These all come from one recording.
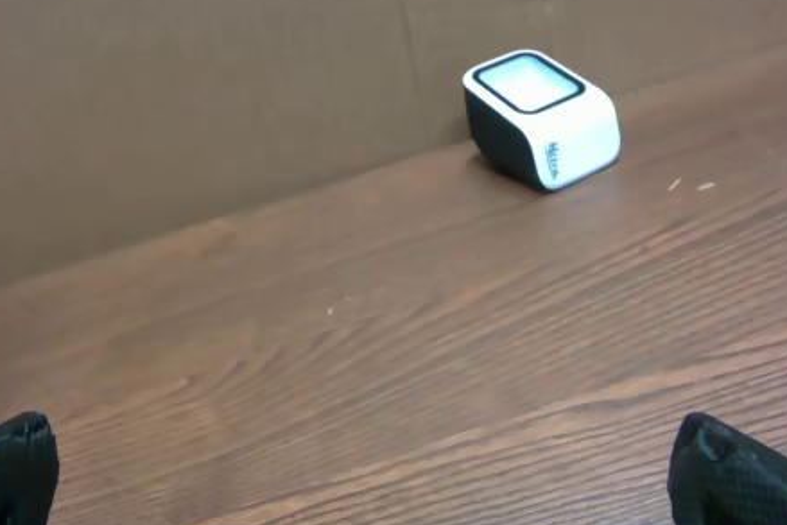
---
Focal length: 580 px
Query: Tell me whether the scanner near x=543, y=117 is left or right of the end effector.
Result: Right
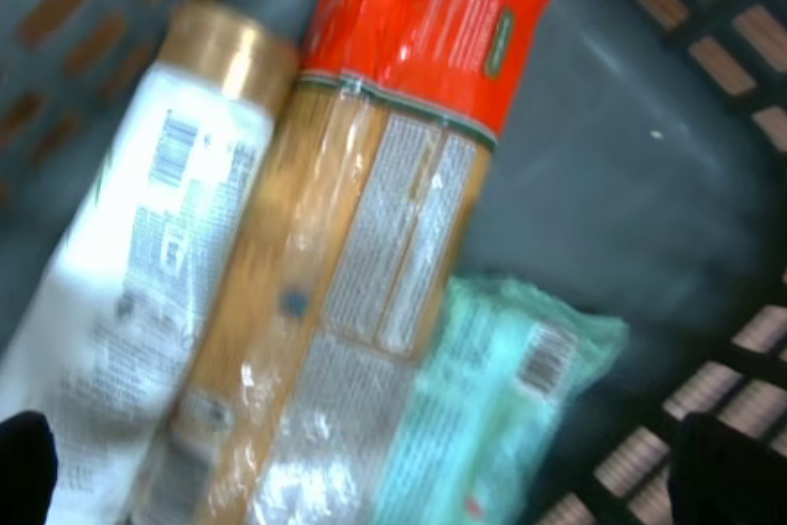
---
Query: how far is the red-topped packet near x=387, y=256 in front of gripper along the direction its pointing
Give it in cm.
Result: Approximately 10.3 centimeters
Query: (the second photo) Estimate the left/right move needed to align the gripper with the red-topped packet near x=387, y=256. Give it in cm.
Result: Right: 1.2 centimeters
